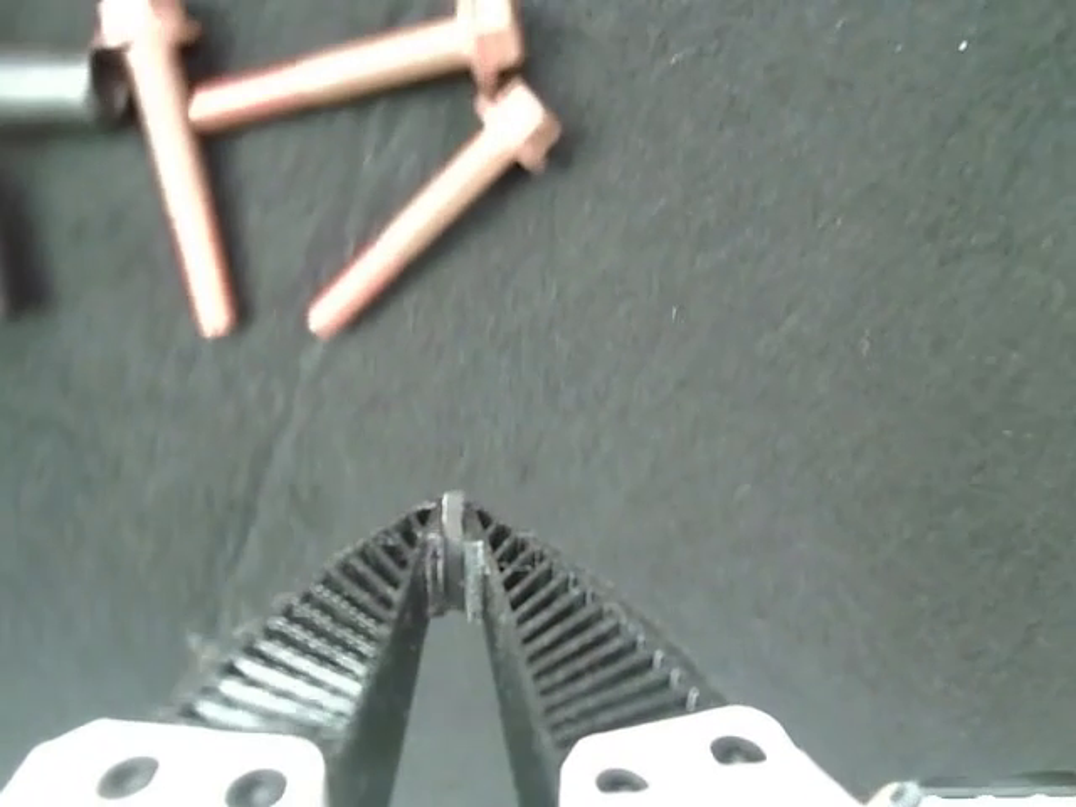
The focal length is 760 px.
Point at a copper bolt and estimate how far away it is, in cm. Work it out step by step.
Location: (479, 41)
Endpoints: (198, 86), (522, 38)
Apparent span = √((522 − 198)² + (86 − 38)²) = 328 px
Actual span ≈ 6.9 cm
Depth = focal length × actual span / apparent span = 760 × 6.9 / 328 = 16.0 cm
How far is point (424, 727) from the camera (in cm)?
22.6
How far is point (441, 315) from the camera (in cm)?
17.7
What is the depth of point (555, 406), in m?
0.184
